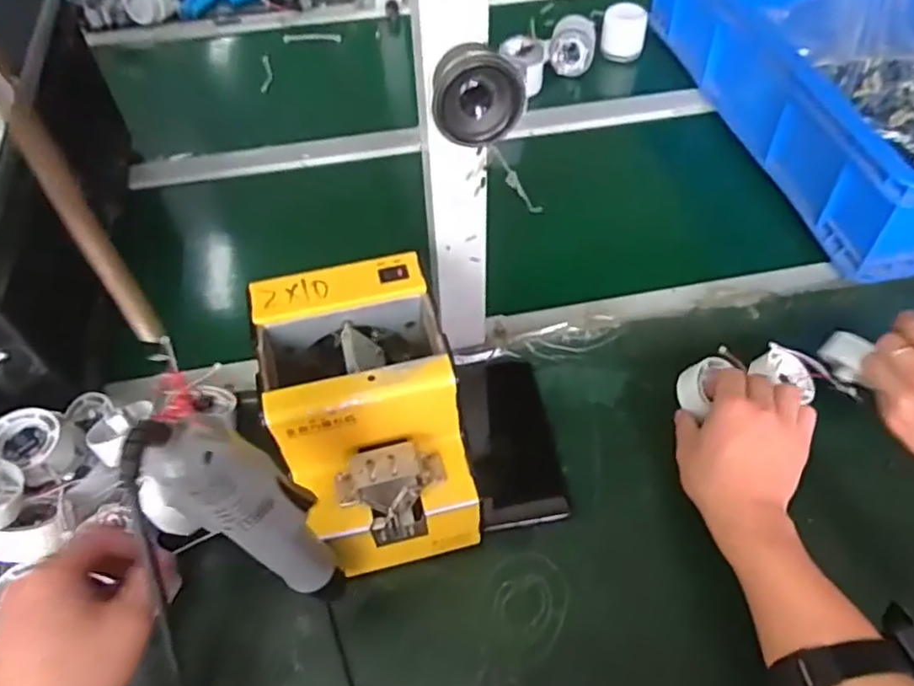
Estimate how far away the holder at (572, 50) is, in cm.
87.6
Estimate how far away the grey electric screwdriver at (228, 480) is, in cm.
33.7
